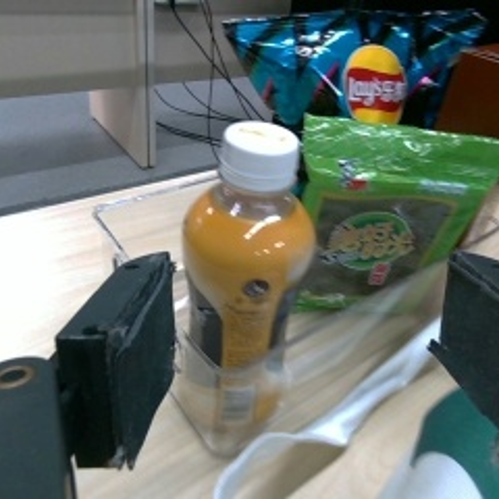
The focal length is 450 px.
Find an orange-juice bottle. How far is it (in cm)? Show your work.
Pixel: (248, 231)
Opposite edges: (188, 273), (304, 273)
Apparent span = 304 - 188 = 116 px
Physical span ~ 5.1 cm
Distance from the camera = focal length * physical span / apparent span = 450 * 5.1 / 116 = 19.8 cm
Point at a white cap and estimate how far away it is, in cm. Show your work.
Pixel: (260, 146)
Opposite edges: (221, 155), (298, 155)
Apparent span = 298 - 221 = 77 px
Physical span ~ 3.0 cm
Distance from the camera = focal length * physical span / apparent span = 450 * 3.0 / 77 = 17.5 cm
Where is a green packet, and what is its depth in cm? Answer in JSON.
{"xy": [402, 177], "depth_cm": 25.0}
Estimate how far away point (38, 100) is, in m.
2.114
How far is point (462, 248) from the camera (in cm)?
30.9
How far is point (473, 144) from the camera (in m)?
0.247
